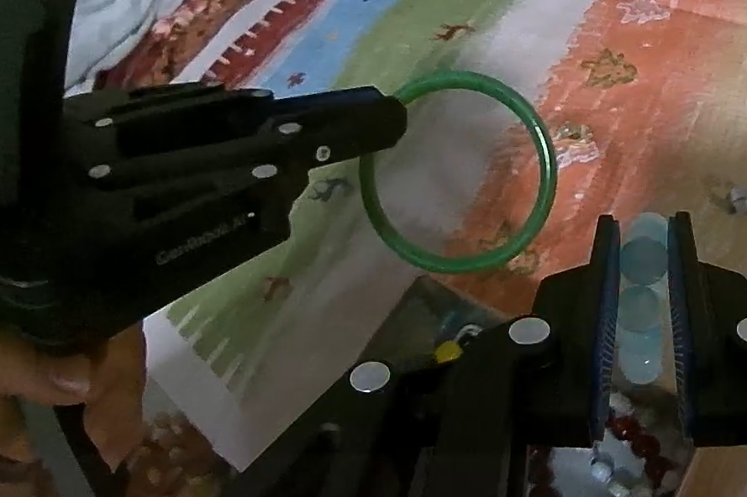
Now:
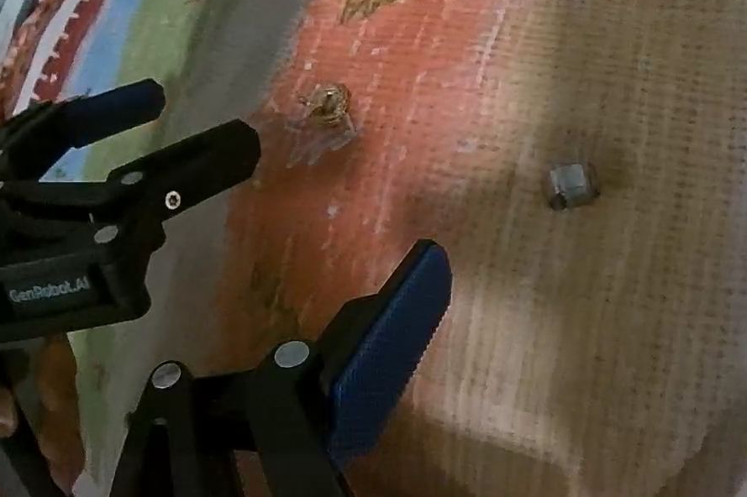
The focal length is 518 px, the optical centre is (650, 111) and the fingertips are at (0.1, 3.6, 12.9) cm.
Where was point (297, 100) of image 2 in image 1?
[549, 127]
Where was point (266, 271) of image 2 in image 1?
[514, 228]
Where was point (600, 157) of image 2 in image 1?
out of view
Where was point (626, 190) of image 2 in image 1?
out of view
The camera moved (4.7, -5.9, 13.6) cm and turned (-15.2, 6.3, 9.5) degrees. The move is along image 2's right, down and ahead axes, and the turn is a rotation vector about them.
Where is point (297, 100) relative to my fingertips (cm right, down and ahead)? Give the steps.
Match in image 1: (549, 127)
Lens distortion: too large to triangulate
Depth by eye: about 18.9 cm
Right of the camera: about -15.5 cm
Down from the camera: about -0.5 cm
Offset = (right, down, depth) - fingertips = (-15.5, -0.5, 18.9) - (0.1, 3.6, 12.9) = (-15.6, -4.1, 6.0) cm
Between the fingers? no
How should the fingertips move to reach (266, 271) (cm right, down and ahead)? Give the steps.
Match in image 1: (514, 228)
Lens distortion: too large to triangulate
Depth by eye: about 15.9 cm
Right of the camera: about -15.5 cm
Down from the camera: about 6.5 cm
Offset = (right, down, depth) - fingertips = (-15.5, 6.5, 15.9) - (0.1, 3.6, 12.9) = (-15.6, 2.9, 3.0) cm
Between the fingers? no
